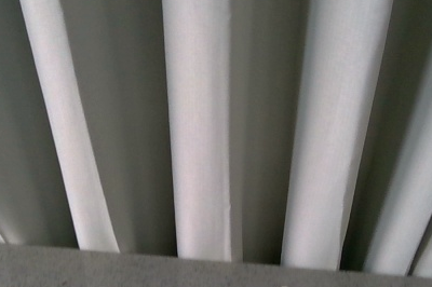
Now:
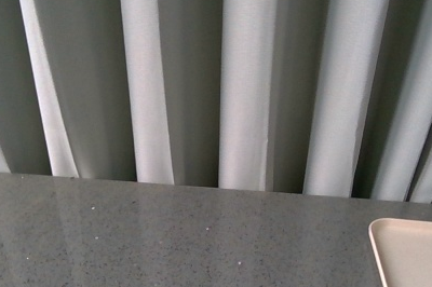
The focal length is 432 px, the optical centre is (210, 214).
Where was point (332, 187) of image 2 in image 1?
[315, 257]
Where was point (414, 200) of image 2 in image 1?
[418, 273]
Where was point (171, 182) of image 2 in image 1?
[115, 250]
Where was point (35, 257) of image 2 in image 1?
out of view
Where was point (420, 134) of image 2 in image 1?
[428, 201]
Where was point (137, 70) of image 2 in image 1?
[56, 123]
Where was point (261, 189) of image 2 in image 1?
[227, 259]
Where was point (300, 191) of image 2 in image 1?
[277, 260]
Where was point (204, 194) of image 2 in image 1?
[155, 269]
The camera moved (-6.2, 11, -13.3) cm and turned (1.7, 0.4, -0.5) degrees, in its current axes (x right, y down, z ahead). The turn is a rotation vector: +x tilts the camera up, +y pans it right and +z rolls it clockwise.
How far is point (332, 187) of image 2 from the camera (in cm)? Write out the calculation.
Match in image 1: (315, 257)
Lens distortion: small
Without the rotation = (315, 257) rotated by (-1.7, -0.4, 0.5) degrees = (312, 271)
Shift in y = 271 − 187 = 84 px
Pixels from centre = 271 − 214 = 57 px
Depth = (focal length × move down − pixels from centre × move ahead) ÷ shift = (432 × 11 − 57 × (-13.3)) ÷ 84 = (4752 − (-758.1)) ÷ 84 = 5510.1 ÷ 84 = 65.6 cm
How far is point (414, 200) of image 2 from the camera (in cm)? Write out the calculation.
Match in image 1: (418, 273)
Lens distortion: small
Without the rotation = (418, 273) rotated by (-1.7, -0.4, 0.5) degrees = (415, 288)
Shift in y = 288 − 200 = 88 px
Pixels from centre = 288 − 214 = 74 px
Depth = (focal length × move down − pixels from centre × move ahead) ÷ shift = (432 × 11 − 74 × (-13.3)) ÷ 88 = (4752 − (-984.2)) ÷ 88 = 5736.2 ÷ 88 = 65.2 cm
